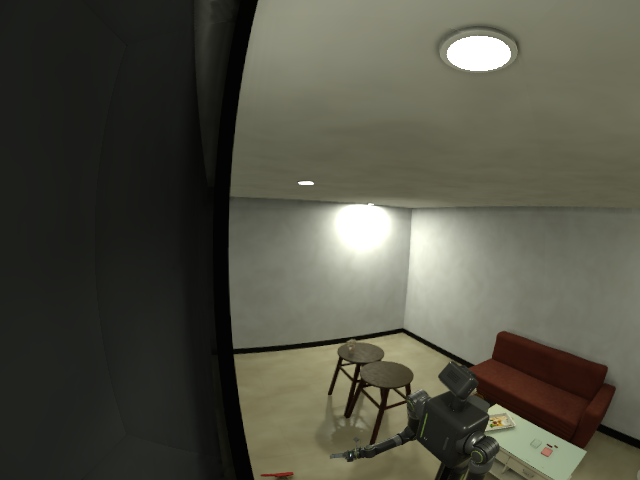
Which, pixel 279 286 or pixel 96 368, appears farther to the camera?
pixel 279 286

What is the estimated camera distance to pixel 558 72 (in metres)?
0.360

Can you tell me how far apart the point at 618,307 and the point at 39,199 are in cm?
375.4

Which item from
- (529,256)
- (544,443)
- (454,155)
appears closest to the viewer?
(454,155)

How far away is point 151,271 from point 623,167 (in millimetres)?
1711

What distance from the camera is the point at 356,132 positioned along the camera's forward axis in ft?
3.208

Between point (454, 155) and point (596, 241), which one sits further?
point (596, 241)

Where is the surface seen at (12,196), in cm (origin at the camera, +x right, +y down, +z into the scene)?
(-13.4, -1.9, 7.2)

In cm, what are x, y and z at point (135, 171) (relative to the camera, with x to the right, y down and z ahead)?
(-21.6, -8.0, 28.1)

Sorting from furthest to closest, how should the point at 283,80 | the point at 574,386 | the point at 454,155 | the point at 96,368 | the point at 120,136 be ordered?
the point at 574,386 → the point at 454,155 → the point at 283,80 → the point at 120,136 → the point at 96,368

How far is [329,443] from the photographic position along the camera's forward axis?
2.363 metres

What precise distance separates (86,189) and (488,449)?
133.0 cm

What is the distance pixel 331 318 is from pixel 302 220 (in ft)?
5.785

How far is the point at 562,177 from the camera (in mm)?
1205

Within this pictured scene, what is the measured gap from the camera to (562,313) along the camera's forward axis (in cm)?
246.1

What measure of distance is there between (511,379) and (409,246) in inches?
125.90

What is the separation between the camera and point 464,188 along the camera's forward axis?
2153 mm

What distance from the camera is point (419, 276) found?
507.3 cm

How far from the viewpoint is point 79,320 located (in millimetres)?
140

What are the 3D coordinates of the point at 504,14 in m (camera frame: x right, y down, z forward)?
(0.274, -0.334, 0.268)

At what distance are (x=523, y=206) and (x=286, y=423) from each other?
3.881 meters

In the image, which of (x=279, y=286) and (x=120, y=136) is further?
(x=279, y=286)

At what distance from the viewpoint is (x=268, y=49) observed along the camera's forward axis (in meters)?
0.454
